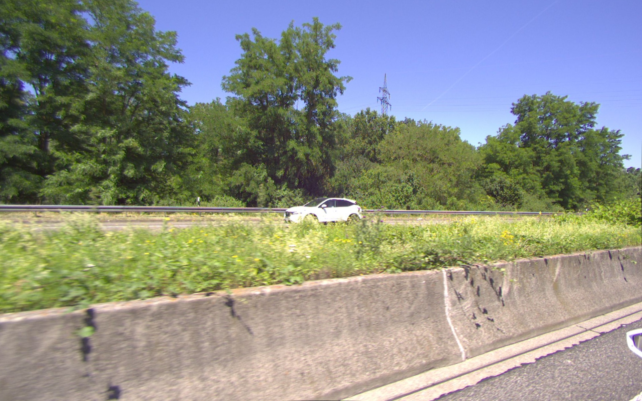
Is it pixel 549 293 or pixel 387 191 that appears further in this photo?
pixel 387 191

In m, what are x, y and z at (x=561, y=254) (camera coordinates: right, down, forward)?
(3.41, 0.71, 4.72)

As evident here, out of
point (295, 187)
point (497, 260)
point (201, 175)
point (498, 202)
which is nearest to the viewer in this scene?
point (497, 260)

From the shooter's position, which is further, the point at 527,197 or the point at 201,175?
the point at 527,197

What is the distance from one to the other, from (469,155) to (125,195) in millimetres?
35472

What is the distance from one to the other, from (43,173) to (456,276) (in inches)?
1030

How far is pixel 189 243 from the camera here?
3.67 m

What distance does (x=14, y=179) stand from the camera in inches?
700

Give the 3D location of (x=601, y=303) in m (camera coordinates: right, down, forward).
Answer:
(4.08, 1.42, 4.84)

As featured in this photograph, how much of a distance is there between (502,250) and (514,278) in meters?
0.39

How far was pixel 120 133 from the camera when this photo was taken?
21432 mm

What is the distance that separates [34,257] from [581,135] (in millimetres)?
67770

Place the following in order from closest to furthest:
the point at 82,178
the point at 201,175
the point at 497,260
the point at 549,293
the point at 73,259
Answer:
the point at 73,259 < the point at 497,260 < the point at 549,293 < the point at 82,178 < the point at 201,175

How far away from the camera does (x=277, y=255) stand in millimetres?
3237

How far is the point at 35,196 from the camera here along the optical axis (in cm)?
1942

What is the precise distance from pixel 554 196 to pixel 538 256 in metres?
56.6

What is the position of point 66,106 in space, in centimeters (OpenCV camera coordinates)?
(-1482, -533, 1900)

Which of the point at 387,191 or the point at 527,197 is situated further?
the point at 527,197

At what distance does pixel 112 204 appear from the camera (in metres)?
18.1

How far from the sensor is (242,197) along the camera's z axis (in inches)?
1160

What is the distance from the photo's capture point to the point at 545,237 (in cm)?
517

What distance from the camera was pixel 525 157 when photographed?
50.2 metres

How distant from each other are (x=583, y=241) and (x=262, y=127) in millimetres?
24603
